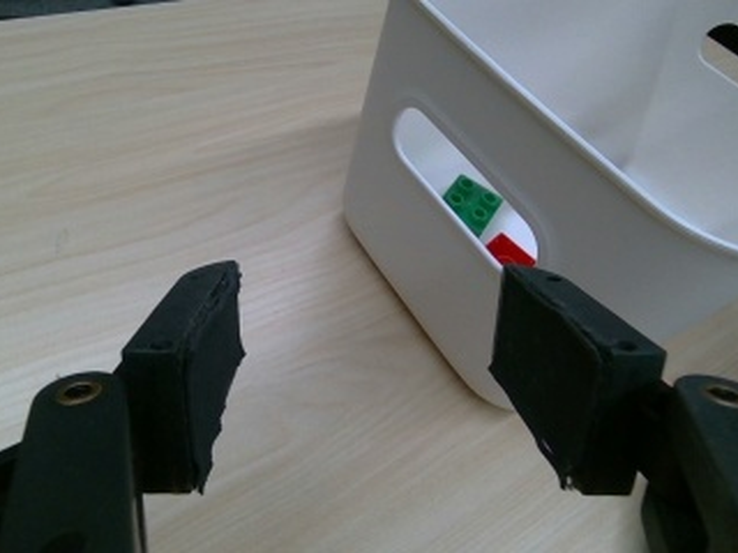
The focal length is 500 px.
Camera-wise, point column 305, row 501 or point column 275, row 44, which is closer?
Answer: point column 305, row 501
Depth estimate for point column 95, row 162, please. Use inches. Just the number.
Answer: 11.4
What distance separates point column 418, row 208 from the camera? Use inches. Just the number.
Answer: 9.0
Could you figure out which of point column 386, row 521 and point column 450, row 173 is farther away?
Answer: point column 450, row 173
